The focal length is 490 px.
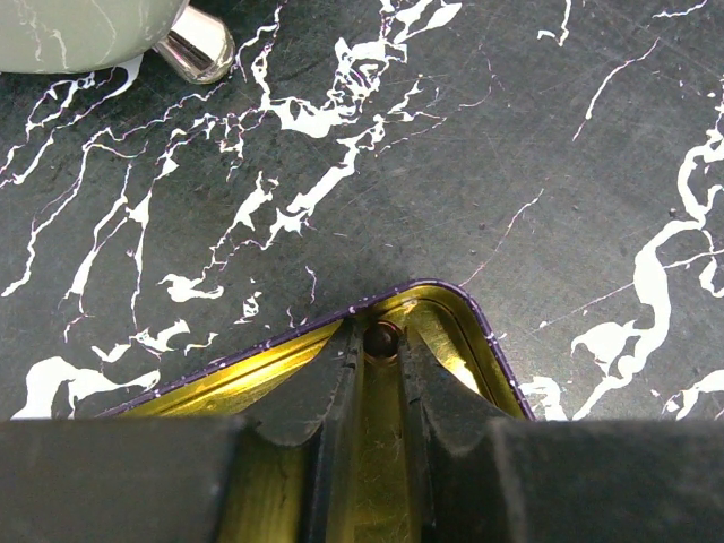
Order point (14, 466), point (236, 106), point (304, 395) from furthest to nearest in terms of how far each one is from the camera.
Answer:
point (236, 106) → point (304, 395) → point (14, 466)

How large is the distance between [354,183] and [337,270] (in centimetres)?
3.3

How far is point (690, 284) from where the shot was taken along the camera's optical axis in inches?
6.49

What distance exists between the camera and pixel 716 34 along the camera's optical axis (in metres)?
0.18

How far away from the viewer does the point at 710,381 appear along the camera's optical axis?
159mm

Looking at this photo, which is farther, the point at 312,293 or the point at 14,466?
the point at 312,293

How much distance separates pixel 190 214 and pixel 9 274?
0.236ft

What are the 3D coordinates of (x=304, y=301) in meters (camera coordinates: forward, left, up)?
(0.176, 0.020, -0.011)

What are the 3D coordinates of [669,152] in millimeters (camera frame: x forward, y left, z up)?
(173, -113, 44)

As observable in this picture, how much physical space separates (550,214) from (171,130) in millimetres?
146

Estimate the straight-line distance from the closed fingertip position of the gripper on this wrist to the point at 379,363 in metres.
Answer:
0.02

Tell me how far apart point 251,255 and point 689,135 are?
0.17m

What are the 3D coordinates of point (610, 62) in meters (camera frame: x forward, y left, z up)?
(0.181, -0.095, 0.080)

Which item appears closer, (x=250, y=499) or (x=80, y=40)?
(x=250, y=499)

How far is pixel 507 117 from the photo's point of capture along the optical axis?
0.594ft

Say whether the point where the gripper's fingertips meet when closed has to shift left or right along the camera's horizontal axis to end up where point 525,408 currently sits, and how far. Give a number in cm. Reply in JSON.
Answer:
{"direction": "right", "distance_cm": 4.7}

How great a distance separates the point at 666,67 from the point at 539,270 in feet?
0.31

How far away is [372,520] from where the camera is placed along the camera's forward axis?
0.16 meters

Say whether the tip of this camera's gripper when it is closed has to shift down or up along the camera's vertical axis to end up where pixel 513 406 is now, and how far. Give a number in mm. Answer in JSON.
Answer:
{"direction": "down", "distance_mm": 24}

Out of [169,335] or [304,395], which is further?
[169,335]

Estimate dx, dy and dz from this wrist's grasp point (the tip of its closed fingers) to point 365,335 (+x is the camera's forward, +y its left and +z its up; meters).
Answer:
(0.015, 0.004, -0.002)

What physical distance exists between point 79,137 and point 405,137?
12.7cm

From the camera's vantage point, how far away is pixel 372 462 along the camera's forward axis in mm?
163

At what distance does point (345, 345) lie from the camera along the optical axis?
0.393ft

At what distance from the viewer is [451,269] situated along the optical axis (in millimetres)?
173

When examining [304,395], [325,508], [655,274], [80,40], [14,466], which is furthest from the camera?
[655,274]

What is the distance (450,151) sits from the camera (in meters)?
0.18
